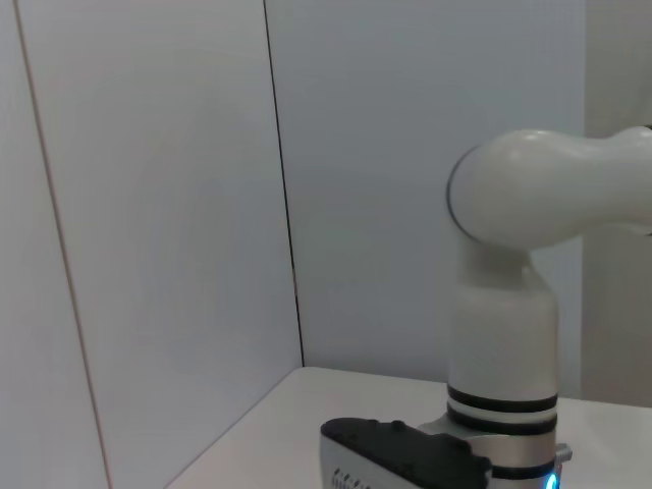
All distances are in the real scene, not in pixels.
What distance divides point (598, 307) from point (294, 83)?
574mm

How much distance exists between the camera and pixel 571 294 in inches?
31.01

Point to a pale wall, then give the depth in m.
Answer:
(152,204), 0.616 m

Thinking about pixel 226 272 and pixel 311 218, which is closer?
pixel 226 272

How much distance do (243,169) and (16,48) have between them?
0.333m

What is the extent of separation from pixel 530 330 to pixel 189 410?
0.429 m

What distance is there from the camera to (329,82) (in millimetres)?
813

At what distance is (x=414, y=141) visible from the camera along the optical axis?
0.796 metres

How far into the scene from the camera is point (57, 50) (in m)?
0.499

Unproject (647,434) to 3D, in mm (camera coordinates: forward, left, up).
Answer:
(681, -357, -204)

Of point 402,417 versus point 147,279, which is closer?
point 147,279

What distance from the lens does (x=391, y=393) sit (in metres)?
0.817

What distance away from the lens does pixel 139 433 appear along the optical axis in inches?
24.14

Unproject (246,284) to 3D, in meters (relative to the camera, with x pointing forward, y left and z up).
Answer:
(0.782, 0.092, -0.047)

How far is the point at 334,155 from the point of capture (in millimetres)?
835

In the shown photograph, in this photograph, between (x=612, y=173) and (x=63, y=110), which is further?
(x=63, y=110)

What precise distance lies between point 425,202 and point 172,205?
0.335 meters

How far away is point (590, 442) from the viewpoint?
677mm
